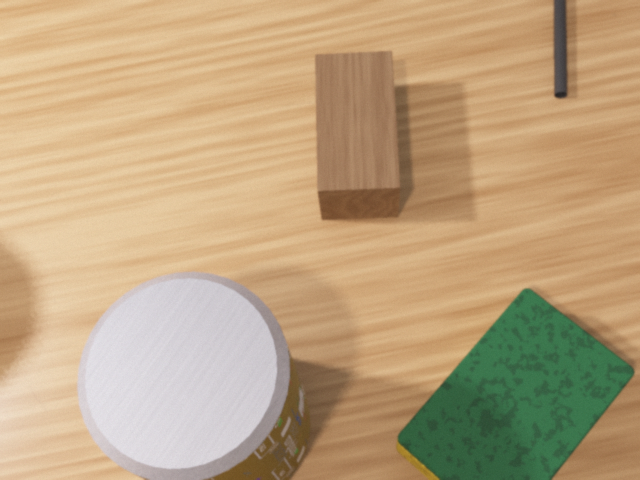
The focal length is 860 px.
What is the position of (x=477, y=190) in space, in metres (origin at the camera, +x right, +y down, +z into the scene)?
(0.079, -0.025, 0.433)

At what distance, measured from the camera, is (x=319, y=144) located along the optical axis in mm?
410

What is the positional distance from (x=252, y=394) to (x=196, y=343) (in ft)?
0.088

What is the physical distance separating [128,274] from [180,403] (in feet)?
0.493

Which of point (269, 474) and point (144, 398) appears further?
point (269, 474)

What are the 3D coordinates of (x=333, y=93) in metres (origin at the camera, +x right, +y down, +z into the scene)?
(0.007, -0.071, 0.420)

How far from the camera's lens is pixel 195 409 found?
0.948ft

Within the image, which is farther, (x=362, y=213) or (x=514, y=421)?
(x=362, y=213)

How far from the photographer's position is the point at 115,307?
30.5 centimetres

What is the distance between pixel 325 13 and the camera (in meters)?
0.479

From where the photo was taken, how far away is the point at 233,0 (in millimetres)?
486

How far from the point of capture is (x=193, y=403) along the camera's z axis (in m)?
0.290

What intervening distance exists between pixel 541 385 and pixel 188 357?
156 millimetres

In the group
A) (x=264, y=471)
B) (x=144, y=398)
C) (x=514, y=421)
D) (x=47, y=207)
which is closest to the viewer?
(x=144, y=398)

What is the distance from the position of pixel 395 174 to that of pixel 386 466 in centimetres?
13.3

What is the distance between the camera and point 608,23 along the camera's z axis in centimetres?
46.6

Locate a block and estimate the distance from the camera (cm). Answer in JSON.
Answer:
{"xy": [356, 136], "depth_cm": 41.0}

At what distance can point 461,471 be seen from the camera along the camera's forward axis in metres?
0.354
